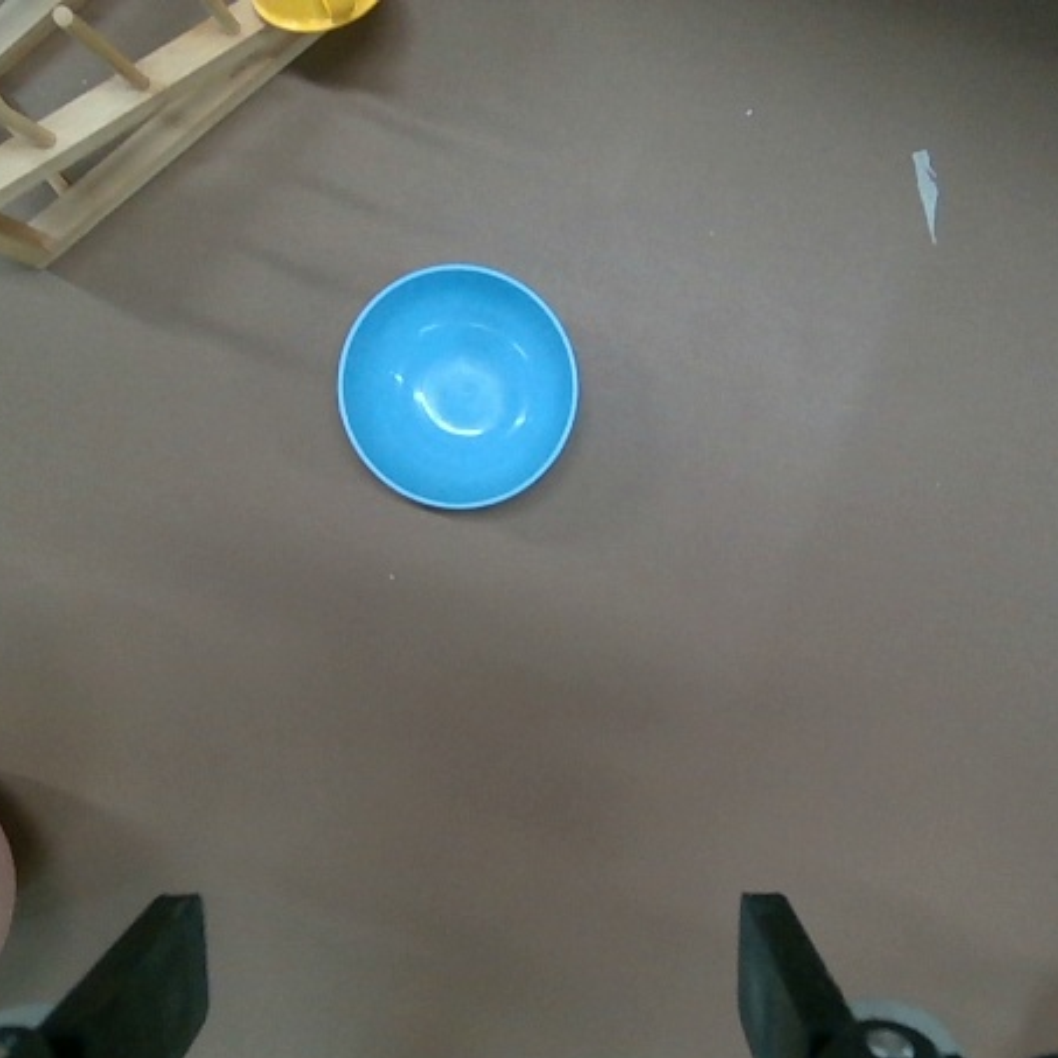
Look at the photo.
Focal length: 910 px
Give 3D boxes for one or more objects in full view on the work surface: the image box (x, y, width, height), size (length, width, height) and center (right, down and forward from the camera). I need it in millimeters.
1. blue bowl: [339, 264, 238, 245]; [133, 131, 46]; [-40, -81, 538] mm

